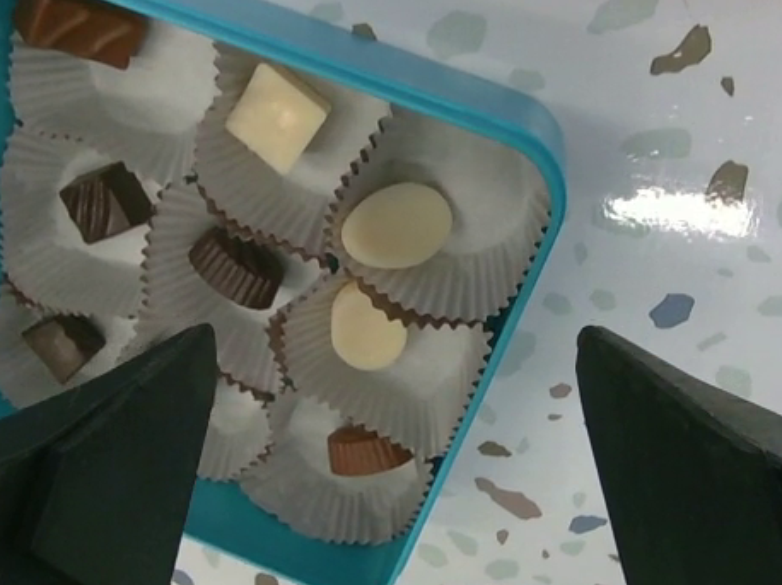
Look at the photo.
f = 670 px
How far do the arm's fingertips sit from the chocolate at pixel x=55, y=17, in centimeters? Roughly 15.3 cm.
